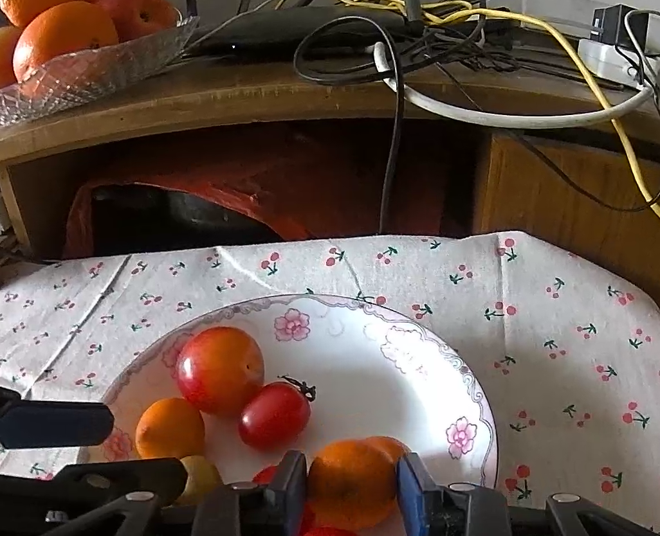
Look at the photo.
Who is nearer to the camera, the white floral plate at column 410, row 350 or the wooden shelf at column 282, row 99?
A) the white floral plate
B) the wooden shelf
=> A) the white floral plate
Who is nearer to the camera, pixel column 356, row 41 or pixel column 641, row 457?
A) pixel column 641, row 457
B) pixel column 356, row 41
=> A) pixel column 641, row 457
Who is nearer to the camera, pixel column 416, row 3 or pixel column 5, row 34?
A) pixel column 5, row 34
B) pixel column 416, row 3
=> A) pixel column 5, row 34
